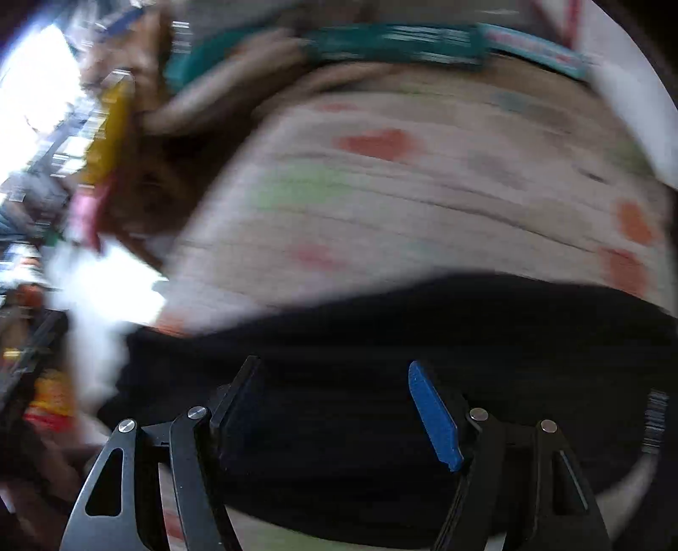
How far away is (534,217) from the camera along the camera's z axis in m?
0.178

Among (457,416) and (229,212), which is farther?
(229,212)

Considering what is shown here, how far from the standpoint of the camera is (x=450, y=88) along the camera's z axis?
29.2cm

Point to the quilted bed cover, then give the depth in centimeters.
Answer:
[403, 190], 21.3 centimeters

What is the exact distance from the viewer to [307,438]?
0.134m

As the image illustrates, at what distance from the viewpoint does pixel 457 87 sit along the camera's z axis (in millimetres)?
287

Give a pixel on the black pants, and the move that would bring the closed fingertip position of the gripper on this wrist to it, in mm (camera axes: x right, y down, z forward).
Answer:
(403, 339), offset (41, -7, 27)

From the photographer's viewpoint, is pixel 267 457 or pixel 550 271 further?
pixel 550 271

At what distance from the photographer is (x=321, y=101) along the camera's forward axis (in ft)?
1.034

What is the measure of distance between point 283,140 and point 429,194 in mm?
197

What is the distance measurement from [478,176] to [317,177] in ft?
0.517

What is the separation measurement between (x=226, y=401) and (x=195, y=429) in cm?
2.0

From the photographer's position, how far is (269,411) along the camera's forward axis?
14.4cm

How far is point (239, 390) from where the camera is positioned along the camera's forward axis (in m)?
0.090

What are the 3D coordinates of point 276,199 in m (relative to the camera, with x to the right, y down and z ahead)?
(-0.056, -0.087, 0.233)

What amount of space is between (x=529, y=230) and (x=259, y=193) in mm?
261

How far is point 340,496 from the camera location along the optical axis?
116 mm

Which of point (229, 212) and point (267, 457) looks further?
point (229, 212)

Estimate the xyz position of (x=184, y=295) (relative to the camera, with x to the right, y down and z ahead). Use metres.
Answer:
(-0.143, 0.004, 0.216)
